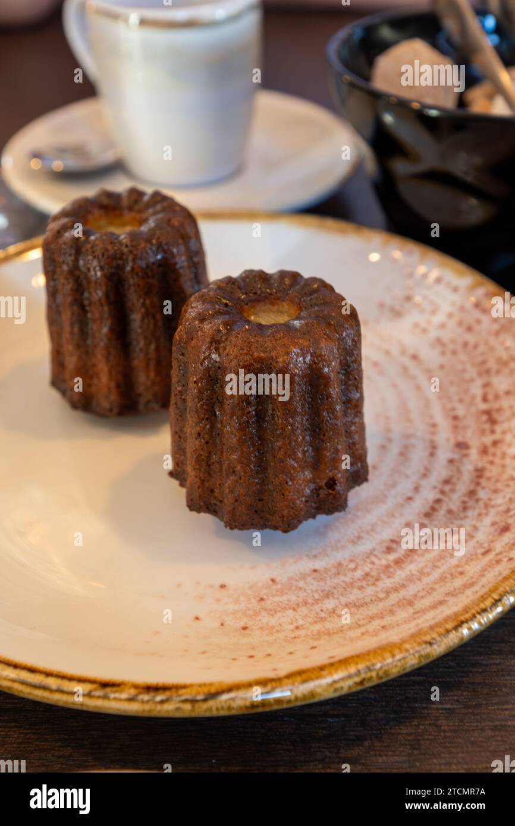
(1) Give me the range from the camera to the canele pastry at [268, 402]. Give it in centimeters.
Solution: 34.6 centimeters from the camera.
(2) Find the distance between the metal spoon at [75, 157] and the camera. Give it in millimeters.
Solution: 552 millimeters from the camera.
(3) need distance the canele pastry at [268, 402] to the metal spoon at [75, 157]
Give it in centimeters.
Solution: Approximately 24.5 centimeters.
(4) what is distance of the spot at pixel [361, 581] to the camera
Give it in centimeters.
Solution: The depth is 34.9 centimeters.
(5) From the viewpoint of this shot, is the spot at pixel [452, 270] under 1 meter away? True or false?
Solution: True.
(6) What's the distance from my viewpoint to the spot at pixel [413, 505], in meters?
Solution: Somewhere near 0.375 meters.
